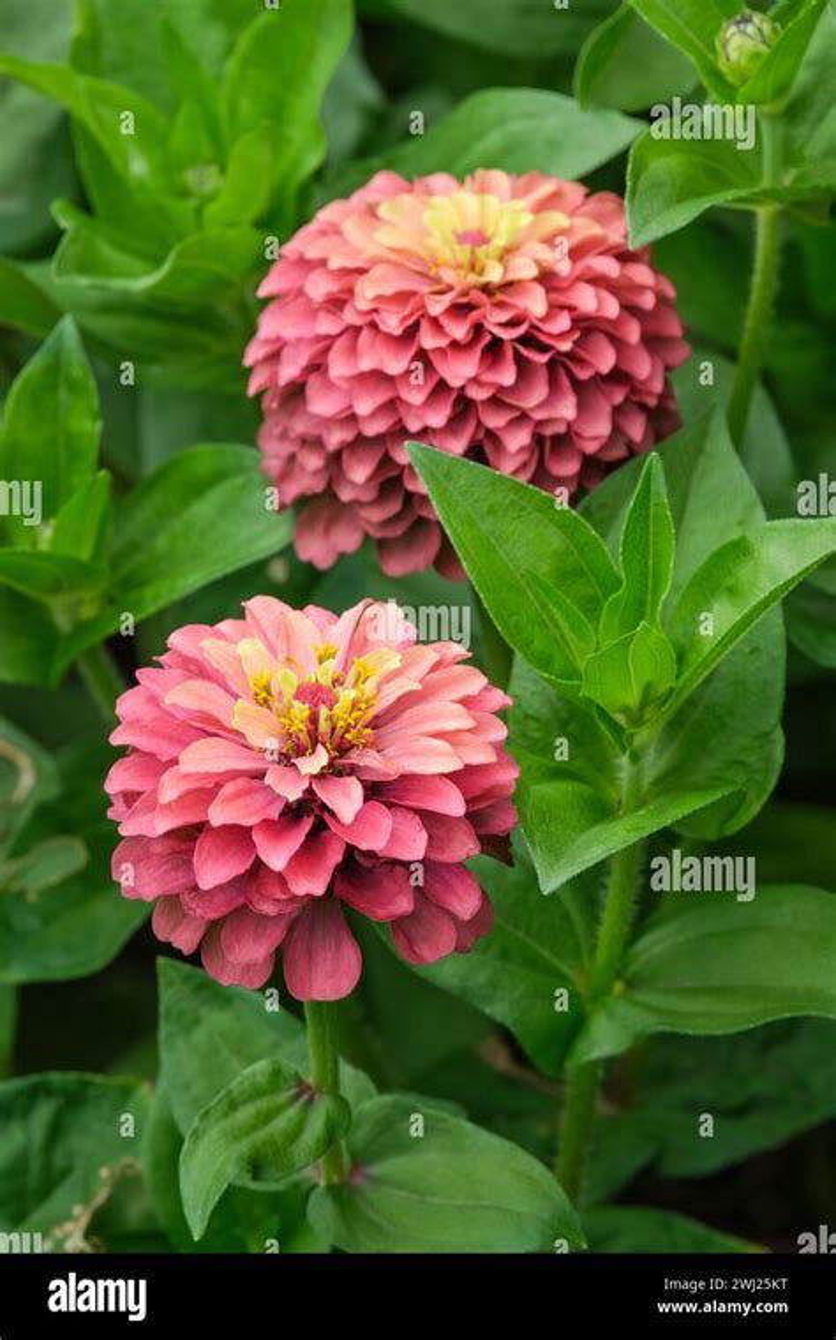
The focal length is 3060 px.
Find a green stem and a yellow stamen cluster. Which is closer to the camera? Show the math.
Green stem: pixel (598, 988), depth ≈ 57.7 cm
Yellow stamen cluster: pixel (327, 714), depth ≈ 49.6 cm
Depths: 49.6 < 57.7
Answer: yellow stamen cluster
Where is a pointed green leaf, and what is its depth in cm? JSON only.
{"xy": [440, 1189], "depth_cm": 56.4}
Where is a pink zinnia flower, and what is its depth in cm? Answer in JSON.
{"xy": [454, 351], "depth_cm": 57.1}
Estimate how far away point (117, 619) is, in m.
0.616
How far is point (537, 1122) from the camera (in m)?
0.683
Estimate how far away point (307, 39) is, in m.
0.648
